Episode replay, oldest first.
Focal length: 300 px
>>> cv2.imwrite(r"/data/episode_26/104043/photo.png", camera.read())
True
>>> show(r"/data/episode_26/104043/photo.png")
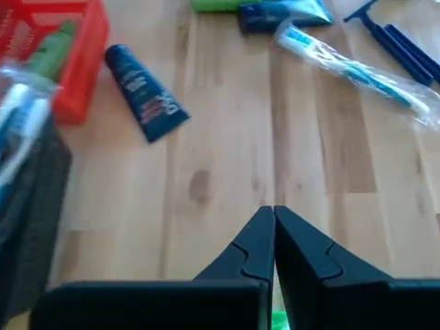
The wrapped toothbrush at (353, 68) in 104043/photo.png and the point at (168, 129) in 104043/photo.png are 19.0 centimeters apart.
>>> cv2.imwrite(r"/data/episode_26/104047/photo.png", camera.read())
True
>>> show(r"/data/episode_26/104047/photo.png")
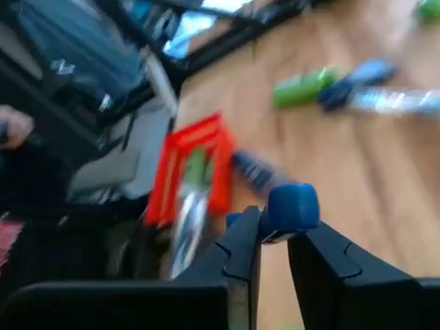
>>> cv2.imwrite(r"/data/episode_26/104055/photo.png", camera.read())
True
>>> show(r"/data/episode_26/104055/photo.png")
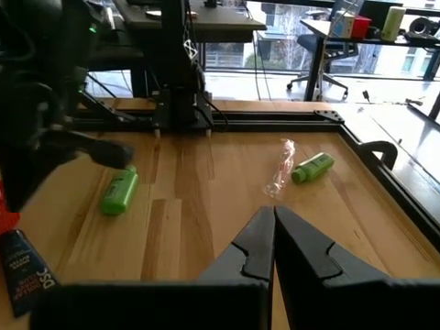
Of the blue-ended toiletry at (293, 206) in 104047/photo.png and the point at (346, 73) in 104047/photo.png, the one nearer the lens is the blue-ended toiletry at (293, 206) in 104047/photo.png.
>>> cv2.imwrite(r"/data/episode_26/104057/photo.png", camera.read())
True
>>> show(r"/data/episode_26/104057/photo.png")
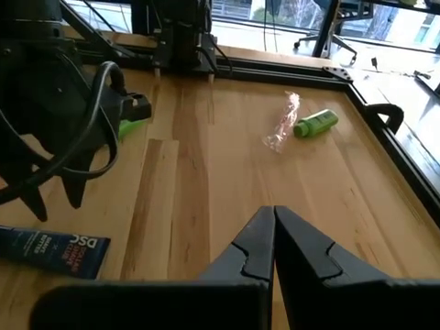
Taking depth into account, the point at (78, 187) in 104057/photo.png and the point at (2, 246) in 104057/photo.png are 9.3 centimeters apart.
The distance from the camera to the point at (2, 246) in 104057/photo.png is 29.1 centimeters.
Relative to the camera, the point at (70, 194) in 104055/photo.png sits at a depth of 47.7 centimeters.
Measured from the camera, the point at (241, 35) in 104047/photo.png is 61.4 centimeters away.
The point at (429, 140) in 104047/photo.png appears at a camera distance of 28.6 centimeters.
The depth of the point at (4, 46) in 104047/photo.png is 226.8 centimeters.
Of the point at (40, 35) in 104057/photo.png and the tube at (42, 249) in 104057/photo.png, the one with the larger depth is the tube at (42, 249) in 104057/photo.png.
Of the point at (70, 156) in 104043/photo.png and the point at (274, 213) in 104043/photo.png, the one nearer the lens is the point at (274, 213) in 104043/photo.png.
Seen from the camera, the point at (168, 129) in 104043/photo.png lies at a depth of 28.7 centimeters.
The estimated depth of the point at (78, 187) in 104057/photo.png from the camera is 27.7 centimeters.
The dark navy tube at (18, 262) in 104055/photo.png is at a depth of 35.0 centimeters.
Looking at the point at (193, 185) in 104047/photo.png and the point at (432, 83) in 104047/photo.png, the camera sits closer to the point at (432, 83) in 104047/photo.png.
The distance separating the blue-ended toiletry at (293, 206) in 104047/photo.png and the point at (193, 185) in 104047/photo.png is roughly 36.9 centimeters.
